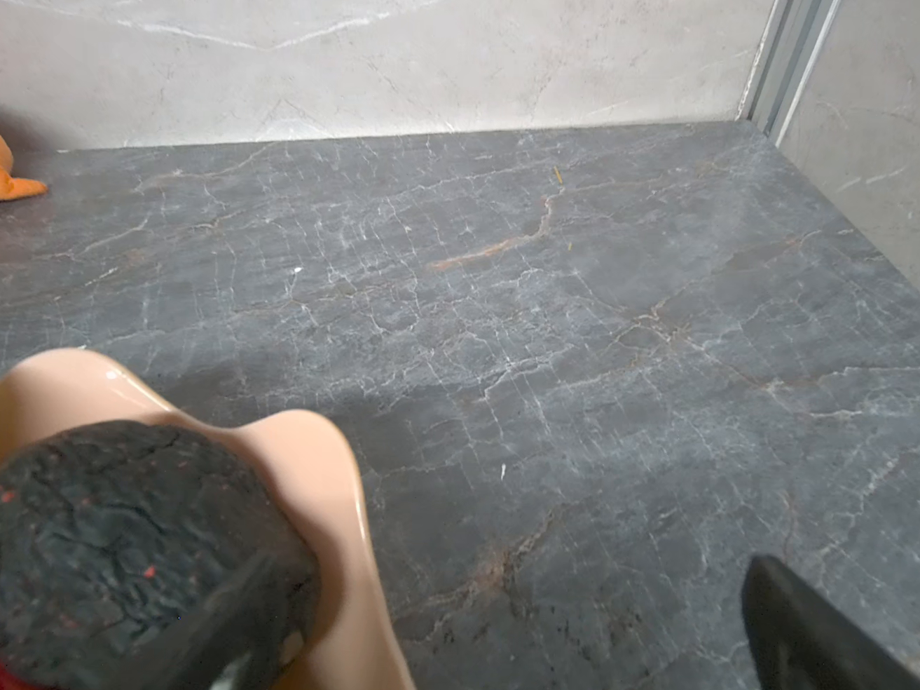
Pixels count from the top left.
Query: on the wrist cam picture how far up or down is the avocado at <114, 541> from where the fingers aim
Result: Up: 0.1 centimeters.
Query: Please estimate the fingertips' distance from the plate at <324, 468>.
a: 3.2 centimeters
b: 6.8 centimeters
Result: b
Query: Whether the avocado at <114, 541> is to the gripper's right.
a: Yes
b: No
Result: b
Query: How far ahead of the fingertips is the avocado at <114, 541>, measured along the gripper's pointing direction?
Result: 0.6 centimeters.
